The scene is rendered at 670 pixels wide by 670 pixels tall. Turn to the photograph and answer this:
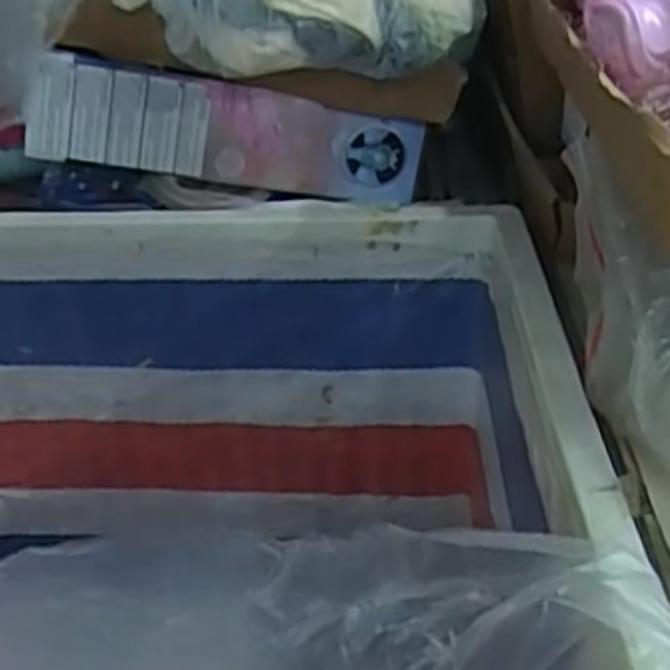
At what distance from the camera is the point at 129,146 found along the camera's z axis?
78.3 centimetres

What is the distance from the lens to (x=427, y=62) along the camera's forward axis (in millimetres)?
716

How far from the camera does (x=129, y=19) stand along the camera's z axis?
73.6 cm

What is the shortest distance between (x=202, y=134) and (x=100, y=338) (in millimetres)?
193

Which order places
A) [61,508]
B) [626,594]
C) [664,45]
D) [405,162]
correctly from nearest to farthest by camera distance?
[626,594] < [664,45] < [405,162] < [61,508]

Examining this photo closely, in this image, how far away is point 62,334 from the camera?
799mm

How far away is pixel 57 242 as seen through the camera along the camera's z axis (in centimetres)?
76.2

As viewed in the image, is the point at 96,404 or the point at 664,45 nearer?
the point at 664,45

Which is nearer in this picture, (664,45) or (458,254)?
(664,45)

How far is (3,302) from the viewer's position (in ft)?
2.568

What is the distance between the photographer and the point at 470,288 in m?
0.777

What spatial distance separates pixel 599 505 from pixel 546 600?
0.075 metres

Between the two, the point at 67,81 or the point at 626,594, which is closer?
the point at 626,594

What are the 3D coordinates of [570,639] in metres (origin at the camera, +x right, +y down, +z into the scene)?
(0.104, 0.134, 0.426)

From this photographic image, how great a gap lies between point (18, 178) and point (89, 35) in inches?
7.21

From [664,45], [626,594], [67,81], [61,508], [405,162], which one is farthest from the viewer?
[61,508]

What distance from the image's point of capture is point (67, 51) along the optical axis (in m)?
0.771

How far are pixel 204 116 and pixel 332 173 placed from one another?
0.406ft

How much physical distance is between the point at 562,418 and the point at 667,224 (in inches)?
5.10

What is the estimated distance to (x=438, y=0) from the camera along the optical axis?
2.258 feet

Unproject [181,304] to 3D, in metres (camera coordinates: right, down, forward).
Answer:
(-0.128, -0.026, 0.785)

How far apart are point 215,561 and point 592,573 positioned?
268 mm

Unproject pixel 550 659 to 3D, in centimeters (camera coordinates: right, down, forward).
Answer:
(9.7, 14.6, 43.4)
